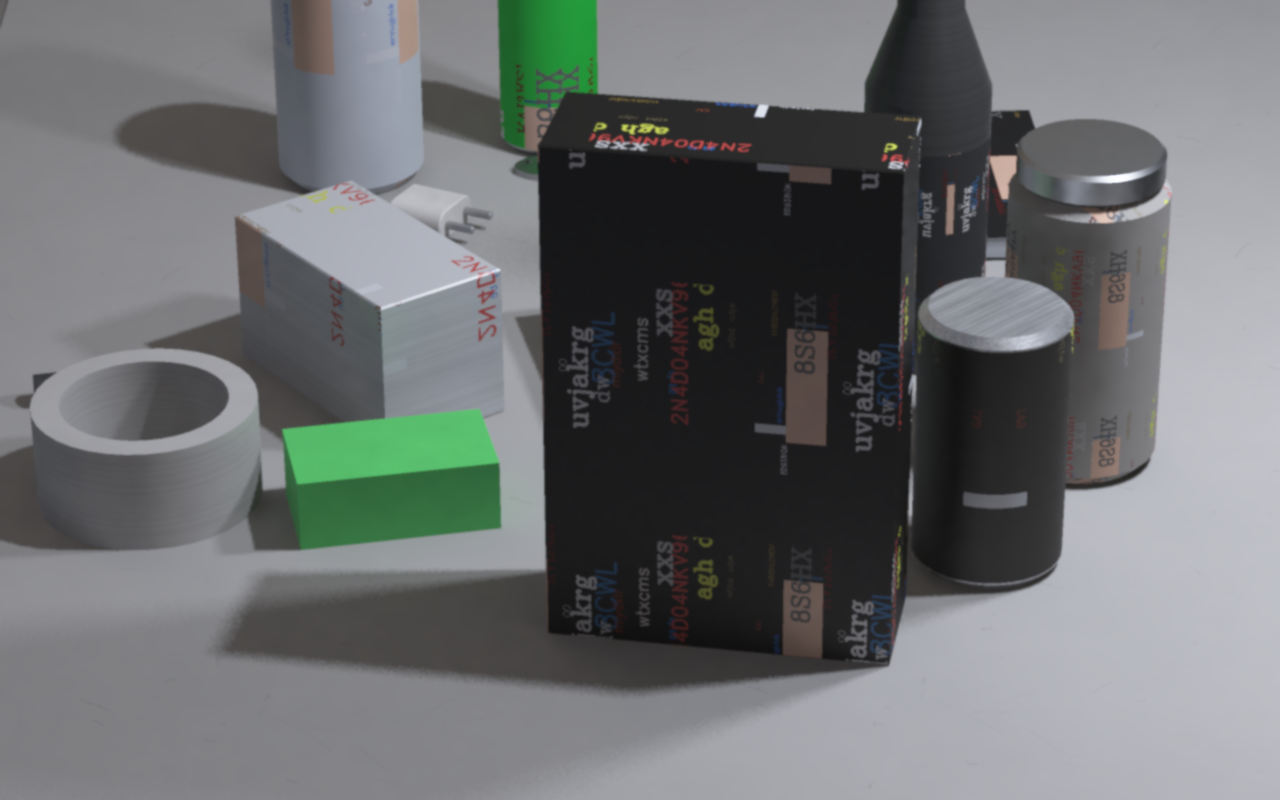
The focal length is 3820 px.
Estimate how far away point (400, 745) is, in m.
1.55
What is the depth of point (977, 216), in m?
1.80
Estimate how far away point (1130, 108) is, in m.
2.11
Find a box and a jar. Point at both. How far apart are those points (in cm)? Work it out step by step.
Box: at (727, 373), depth ≈ 154.8 cm
Jar: at (1104, 274), depth ≈ 167.9 cm
Gap across the image ≈ 17.5 cm
Depth gap = 167.9 - 154.8 = 13.1 cm
Straight-line distance = √(gap across the image² + depth gap²) = √(17.5² + 13.1²) = 21.9 cm
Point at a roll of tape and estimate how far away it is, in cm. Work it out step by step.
Pixel: (147, 476)
Edges: (34, 456), (260, 441)
Apparent size = √((260 - 34)² + (456 - 441)²) = 226 px
Actual size ≈ 10.0 cm
Distance = focal length · actual size / apparent size = 3820 · 10.0 / 226 = 169.0 cm
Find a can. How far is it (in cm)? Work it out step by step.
Pixel: (991, 431)
Edges: (984, 588), (997, 277)
Apparent size = √((997 - 984)² + (588 - 277)²) = 311 px
Actual size ≈ 13.4 cm
Distance = focal length · actual size / apparent size = 3820 · 13.4 / 311 = 164.6 cm
